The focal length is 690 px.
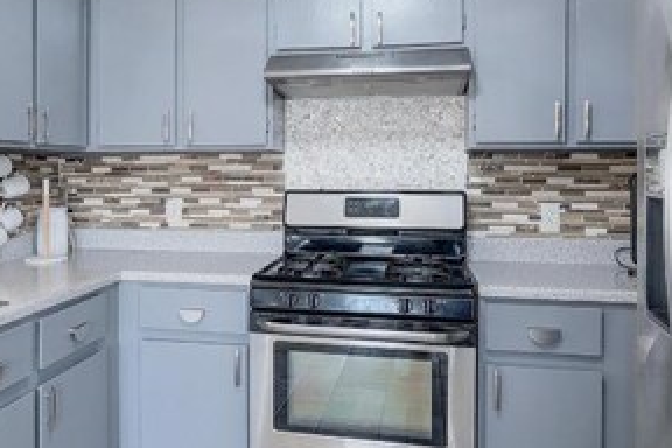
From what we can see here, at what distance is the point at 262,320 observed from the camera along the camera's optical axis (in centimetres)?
235

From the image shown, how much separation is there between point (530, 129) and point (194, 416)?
162cm

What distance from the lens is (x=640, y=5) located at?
1502 mm

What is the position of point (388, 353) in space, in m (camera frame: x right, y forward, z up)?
(0.16, 2.28, -0.42)

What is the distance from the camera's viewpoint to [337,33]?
2677 millimetres

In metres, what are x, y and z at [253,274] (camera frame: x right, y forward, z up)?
(-0.30, 2.42, -0.18)

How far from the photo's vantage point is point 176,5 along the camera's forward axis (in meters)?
2.76

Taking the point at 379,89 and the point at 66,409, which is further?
the point at 379,89

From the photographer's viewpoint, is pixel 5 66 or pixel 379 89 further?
pixel 379 89

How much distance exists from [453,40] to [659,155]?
4.69 feet

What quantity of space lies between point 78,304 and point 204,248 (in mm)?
931

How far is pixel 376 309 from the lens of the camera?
7.44 feet

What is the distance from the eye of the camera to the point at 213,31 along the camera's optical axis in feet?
8.99

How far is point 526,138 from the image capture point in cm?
263

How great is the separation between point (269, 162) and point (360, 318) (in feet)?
3.26

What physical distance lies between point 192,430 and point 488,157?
5.21 feet

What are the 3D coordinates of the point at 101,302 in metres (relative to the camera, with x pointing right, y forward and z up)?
(-0.83, 2.33, -0.27)

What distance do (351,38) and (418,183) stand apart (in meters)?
0.66

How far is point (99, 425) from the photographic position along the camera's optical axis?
2.32m

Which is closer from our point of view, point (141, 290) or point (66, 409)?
point (66, 409)

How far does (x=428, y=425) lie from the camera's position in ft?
7.54
